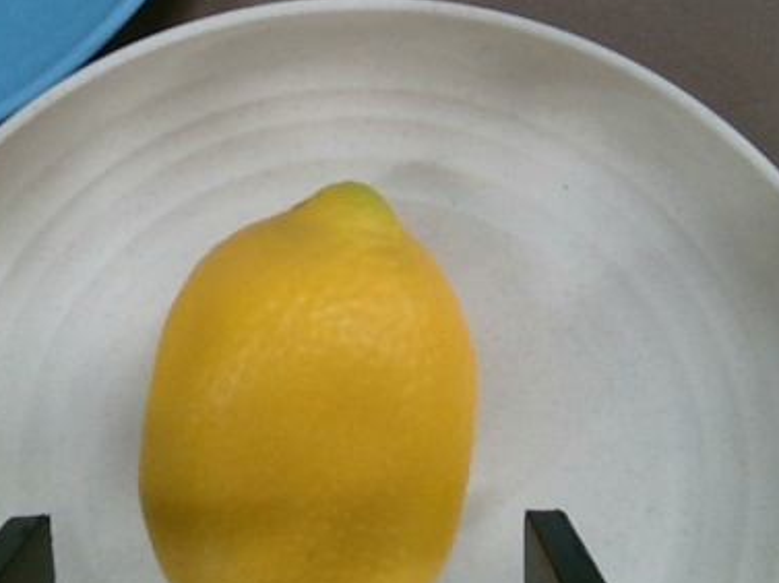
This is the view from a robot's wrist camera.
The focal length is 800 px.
In this image, how far are the gripper's fingertips from the beige plate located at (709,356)? Roughly is fine.
10 cm

Lining up with the lemon — what's the left/right and up/down move for the gripper? Roughly is fine.
right by 1 cm, up by 3 cm

